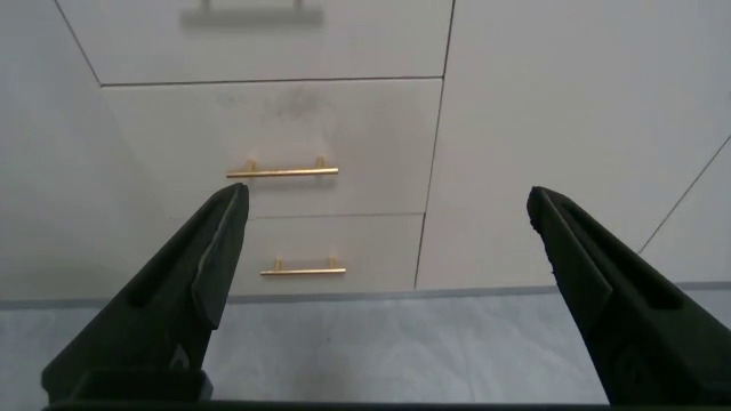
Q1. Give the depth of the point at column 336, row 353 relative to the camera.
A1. 68.7cm

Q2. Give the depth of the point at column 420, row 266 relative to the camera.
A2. 68.9cm

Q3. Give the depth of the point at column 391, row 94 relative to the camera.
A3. 43.3cm

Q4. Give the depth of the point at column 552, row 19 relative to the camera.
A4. 38.3cm

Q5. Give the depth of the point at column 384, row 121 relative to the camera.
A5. 46.0cm

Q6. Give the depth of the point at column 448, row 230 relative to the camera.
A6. 61.4cm

